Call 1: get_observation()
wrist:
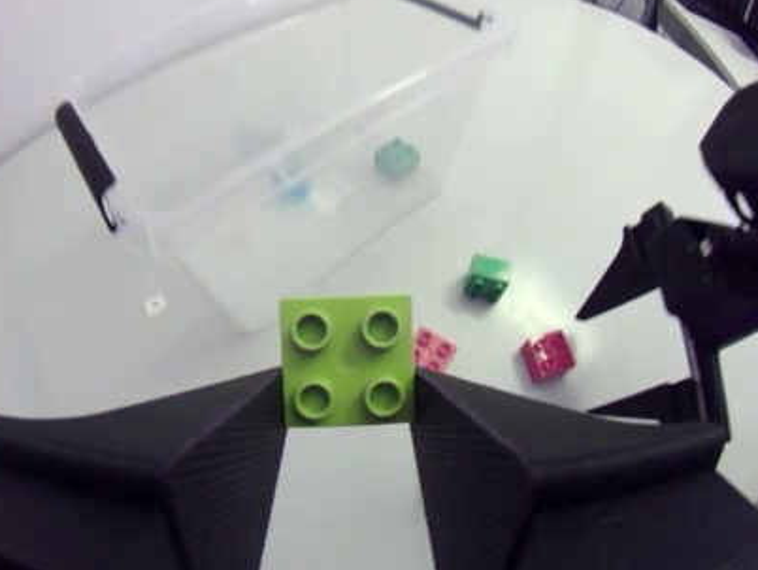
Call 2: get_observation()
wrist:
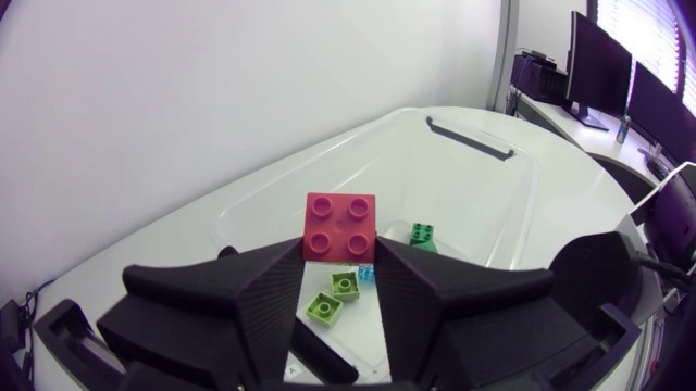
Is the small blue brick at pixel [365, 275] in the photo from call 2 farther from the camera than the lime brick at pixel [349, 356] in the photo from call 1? Yes
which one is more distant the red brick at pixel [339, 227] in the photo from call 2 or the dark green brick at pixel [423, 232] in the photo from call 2 The dark green brick
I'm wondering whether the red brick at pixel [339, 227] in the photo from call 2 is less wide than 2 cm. No
